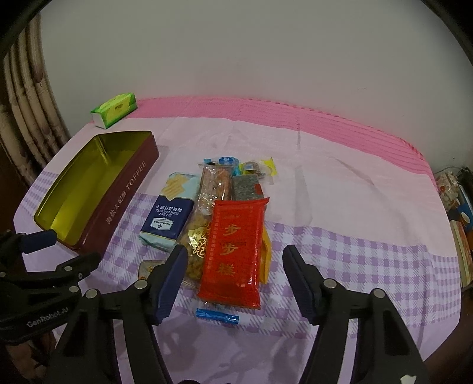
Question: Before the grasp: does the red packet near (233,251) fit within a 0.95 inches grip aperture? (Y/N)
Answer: N.

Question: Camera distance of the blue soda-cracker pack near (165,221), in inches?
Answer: 8.3

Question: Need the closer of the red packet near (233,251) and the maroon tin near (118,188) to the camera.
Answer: red packet

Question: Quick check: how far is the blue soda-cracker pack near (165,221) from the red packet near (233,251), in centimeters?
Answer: 9.9

